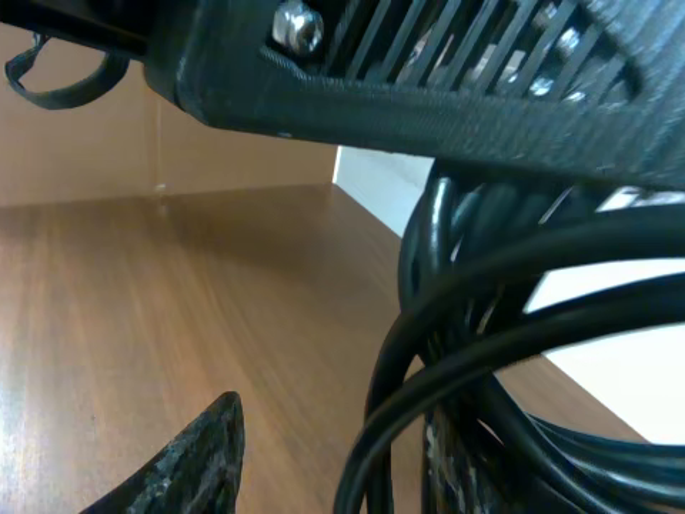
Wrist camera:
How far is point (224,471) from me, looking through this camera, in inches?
3.1 inches.
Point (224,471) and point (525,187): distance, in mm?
It's about 69 millimeters.
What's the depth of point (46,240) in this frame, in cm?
Approximately 75.5 centimeters.
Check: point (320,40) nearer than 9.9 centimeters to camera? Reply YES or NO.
YES
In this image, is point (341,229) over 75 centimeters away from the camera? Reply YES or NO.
YES
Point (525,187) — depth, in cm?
Approximately 7.3 centimeters.
